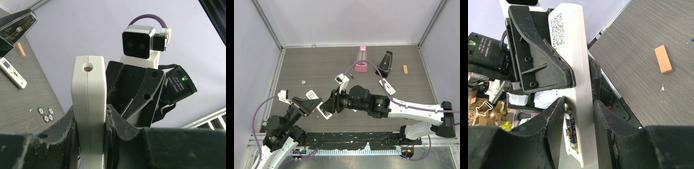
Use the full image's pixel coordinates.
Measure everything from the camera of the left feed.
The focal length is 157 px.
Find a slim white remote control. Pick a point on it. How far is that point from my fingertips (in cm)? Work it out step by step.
Where the fingertips would meet: at (93, 106), depth: about 14.9 cm
Slim white remote control: at (88, 86), depth: about 8.4 cm
Ahead = object depth - fingertip depth = 8.4 - 14.9 = -6.5 cm
Right of the fingertips: about -0.1 cm
Down from the fingertips: about -1.9 cm
Straight-line distance = sqrt(ahead^2 + right^2 + down^2) = sqrt((-6.5)^2 + (-0.1)^2 + (-1.9)^2) = 6.8 cm
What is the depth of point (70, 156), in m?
0.077
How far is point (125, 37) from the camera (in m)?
0.225
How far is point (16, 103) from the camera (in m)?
0.551
